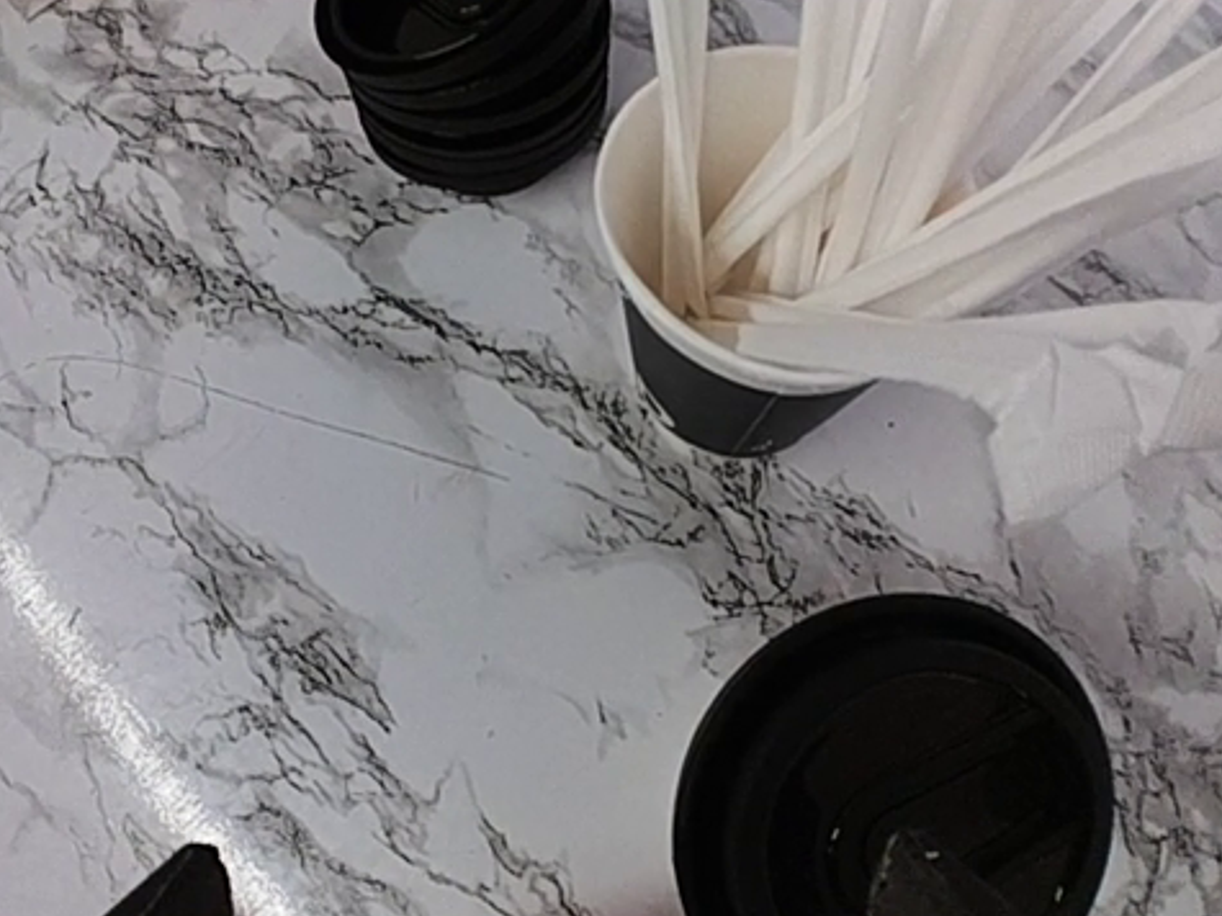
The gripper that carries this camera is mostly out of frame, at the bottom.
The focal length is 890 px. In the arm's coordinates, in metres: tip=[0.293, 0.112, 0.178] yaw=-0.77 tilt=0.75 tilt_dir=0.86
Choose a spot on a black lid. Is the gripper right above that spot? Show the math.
Black lid: pixel (893, 714)
Spot straight below the gripper: (577, 781)
Gap right in the picture: about 0.058 m
Gap up in the picture: about 0.020 m
Picture right, in the arm's axes = (cos(yaw), sin(yaw)) = (cos(-0.77), sin(-0.77)) = (0.718, -0.696)
Picture up, in the arm's axes = (-sin(yaw), cos(yaw)) = (0.696, 0.718)
Move = gap right * picture right + gap up * picture up = 0.058 * (0.718, -0.696) + 0.020 * (0.696, 0.718) = (0.056, -0.026) m
Goal = tip + move = (0.293, 0.112) + (0.056, -0.026) = (0.349, 0.086) m
Length of the move = sqrt(0.056^2 + (-0.026)^2) = 0.062 m
Lined up (within 0.02 m)? 0.062 >= 0.02, so no
